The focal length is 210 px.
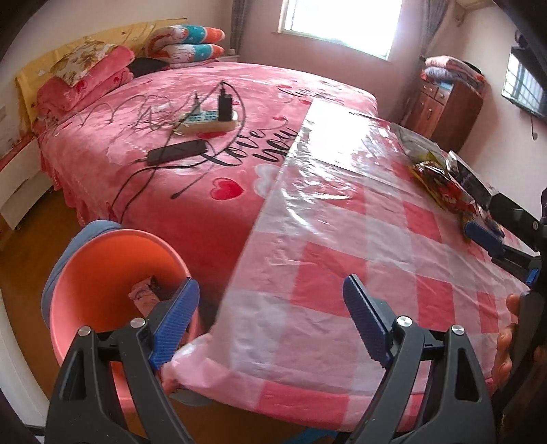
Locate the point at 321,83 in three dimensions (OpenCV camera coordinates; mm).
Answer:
(326, -899, 1111)

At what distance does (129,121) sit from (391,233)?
77.6cm

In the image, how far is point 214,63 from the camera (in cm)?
147.3

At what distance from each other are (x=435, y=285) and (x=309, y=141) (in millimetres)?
252

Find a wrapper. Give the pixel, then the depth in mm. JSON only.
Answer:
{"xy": [143, 293], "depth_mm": 283}

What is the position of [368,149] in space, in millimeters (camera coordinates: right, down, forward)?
(163, -124, 308)

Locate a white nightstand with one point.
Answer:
(17, 181)

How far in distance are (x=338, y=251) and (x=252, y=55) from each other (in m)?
3.037

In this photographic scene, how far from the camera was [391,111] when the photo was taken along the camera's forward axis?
1991mm

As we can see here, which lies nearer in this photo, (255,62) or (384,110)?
(384,110)

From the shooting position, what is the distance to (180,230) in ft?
1.005

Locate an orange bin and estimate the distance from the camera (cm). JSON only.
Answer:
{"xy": [102, 273], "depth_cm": 23.1}

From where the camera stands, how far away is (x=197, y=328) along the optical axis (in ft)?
0.574

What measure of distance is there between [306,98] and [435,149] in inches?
23.63

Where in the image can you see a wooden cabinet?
[448, 109]

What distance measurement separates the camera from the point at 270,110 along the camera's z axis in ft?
2.007

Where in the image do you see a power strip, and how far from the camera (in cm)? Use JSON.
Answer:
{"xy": [208, 121], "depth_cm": 48.4}

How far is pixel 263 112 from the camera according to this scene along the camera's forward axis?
601mm

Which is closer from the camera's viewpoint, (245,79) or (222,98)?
(222,98)

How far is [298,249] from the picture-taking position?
0.164m

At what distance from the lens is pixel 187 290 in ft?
0.312
